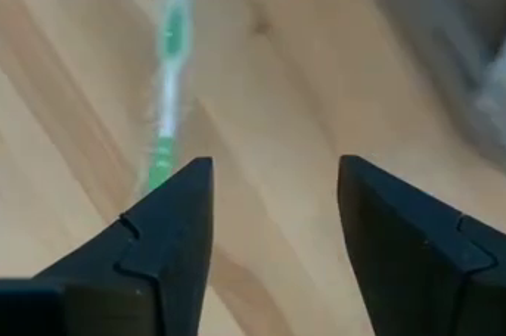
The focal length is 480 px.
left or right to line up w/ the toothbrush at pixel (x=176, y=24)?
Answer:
left
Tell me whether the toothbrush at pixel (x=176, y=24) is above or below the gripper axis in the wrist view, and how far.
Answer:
up by 1.1 cm
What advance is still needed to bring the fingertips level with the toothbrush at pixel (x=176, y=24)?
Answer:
roughly 11.9 cm
